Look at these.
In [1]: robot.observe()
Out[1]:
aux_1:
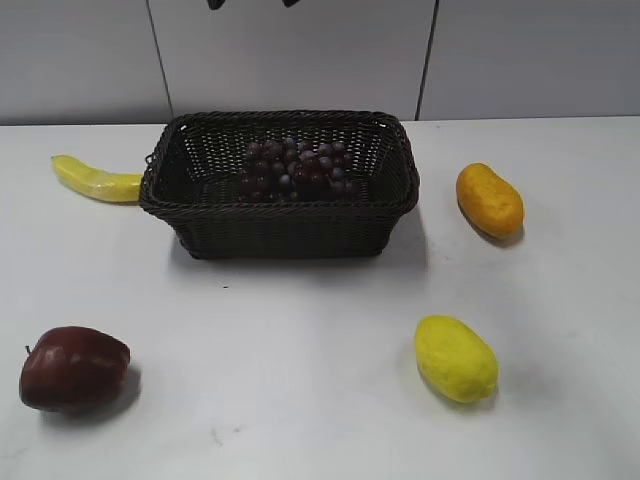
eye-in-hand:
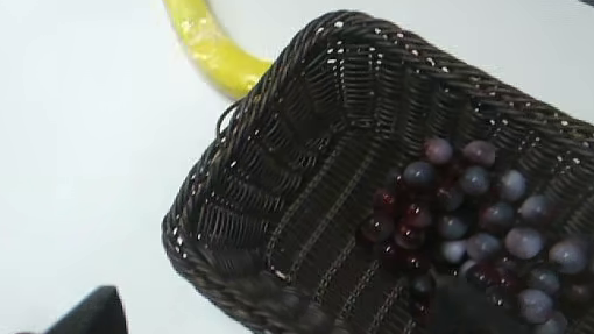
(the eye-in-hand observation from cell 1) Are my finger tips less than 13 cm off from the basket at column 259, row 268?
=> no
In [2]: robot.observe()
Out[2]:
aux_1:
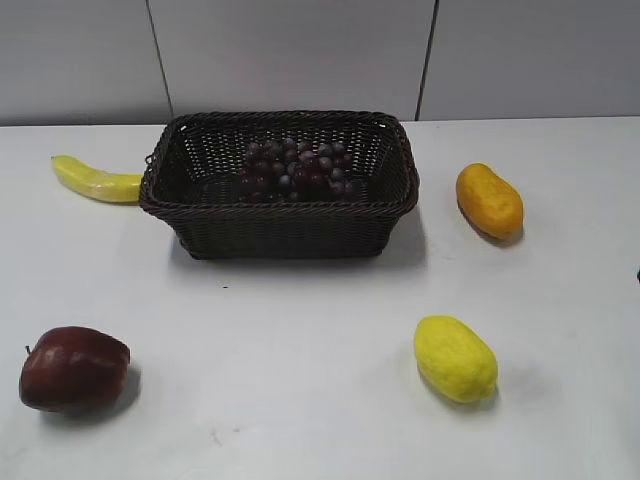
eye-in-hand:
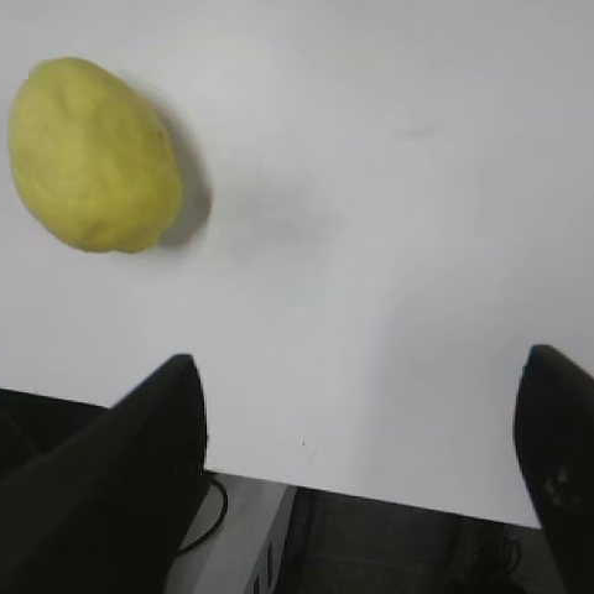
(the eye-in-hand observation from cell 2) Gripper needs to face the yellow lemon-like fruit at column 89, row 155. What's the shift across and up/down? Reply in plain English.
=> The planar move that aligns the end effector with the yellow lemon-like fruit at column 89, row 155 is 9.2 cm left and 2.3 cm up.
